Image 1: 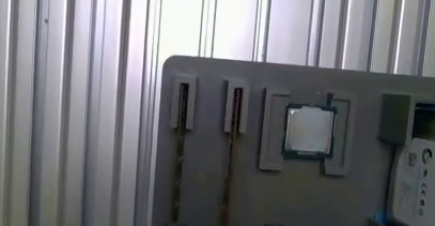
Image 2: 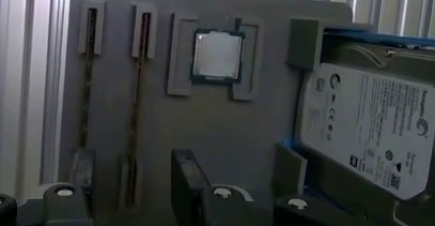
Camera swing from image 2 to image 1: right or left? Left
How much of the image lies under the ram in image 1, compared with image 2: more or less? Less
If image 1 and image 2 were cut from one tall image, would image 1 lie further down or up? Up
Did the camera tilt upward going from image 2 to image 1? Yes
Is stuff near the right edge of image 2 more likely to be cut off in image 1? Yes
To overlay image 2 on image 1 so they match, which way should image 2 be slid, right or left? Right
